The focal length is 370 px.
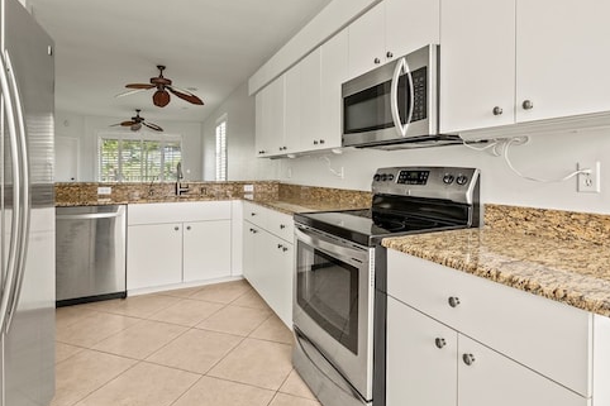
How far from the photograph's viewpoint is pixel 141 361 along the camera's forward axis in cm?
236

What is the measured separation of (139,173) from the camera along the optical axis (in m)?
8.63

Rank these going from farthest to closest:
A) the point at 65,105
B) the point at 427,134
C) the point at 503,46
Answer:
the point at 65,105 > the point at 427,134 > the point at 503,46

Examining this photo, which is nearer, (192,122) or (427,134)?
(427,134)

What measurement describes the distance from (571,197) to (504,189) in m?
0.29

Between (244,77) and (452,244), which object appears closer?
(452,244)

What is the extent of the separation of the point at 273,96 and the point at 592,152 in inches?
108

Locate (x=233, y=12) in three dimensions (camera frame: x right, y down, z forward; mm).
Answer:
(-534, -1439, 2740)

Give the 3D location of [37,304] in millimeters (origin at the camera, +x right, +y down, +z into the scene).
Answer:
(-1087, 408, 1586)

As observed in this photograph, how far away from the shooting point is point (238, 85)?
5.19 meters

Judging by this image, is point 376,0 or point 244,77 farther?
point 244,77

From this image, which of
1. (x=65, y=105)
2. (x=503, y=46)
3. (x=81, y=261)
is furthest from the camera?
(x=65, y=105)

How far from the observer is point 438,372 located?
121cm

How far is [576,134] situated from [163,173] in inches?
340

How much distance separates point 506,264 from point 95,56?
4396 millimetres

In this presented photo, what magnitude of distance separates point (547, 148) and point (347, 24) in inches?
56.0

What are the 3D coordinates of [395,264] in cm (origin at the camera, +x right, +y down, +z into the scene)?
(34, 23, 140)

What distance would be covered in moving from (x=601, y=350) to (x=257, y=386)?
1690 mm

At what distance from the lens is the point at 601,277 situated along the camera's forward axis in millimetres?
909

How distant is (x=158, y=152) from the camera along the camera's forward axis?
8771 mm

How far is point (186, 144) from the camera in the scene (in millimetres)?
8813

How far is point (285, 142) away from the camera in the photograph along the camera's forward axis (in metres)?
3.23

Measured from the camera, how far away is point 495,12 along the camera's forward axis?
1275mm
